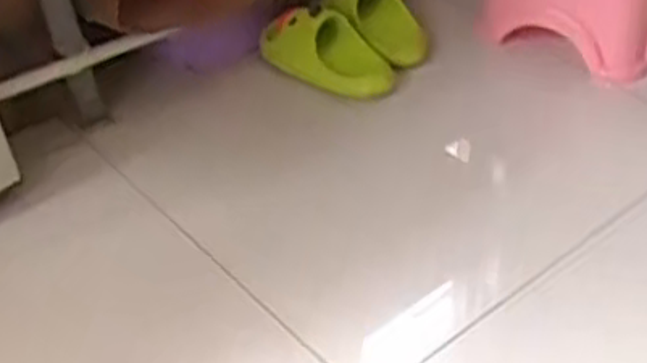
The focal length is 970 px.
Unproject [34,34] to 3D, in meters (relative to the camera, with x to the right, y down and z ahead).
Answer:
(-0.352, -0.179, 1.198)

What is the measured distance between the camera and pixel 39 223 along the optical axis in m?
1.043

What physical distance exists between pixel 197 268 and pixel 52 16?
372mm

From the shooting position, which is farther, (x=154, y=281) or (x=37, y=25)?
(x=37, y=25)

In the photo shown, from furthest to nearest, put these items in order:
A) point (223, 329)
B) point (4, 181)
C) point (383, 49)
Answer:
point (383, 49) → point (4, 181) → point (223, 329)

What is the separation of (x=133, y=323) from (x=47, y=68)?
0.359 metres

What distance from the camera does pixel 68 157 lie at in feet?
3.998

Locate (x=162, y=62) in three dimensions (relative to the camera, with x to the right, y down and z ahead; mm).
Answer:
(-213, -157, 1288)

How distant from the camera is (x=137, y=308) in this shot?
1.001m

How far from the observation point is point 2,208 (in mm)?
1152

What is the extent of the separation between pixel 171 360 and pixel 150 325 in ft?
0.139

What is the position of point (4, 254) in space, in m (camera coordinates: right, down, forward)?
(-0.335, 0.076, 1.029)

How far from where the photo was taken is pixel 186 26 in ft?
4.369

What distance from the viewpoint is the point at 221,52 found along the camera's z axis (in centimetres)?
137.2

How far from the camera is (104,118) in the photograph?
128.8 centimetres

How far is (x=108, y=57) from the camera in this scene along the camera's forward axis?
1.216m

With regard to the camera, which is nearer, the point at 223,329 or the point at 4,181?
the point at 223,329

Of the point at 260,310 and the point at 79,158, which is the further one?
the point at 79,158

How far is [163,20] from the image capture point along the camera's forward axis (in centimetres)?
132.8

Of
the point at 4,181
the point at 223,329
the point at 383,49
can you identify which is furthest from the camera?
the point at 383,49

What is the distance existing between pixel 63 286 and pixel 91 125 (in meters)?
0.322

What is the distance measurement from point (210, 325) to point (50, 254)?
0.187 metres

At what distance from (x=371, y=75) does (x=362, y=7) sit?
128 millimetres
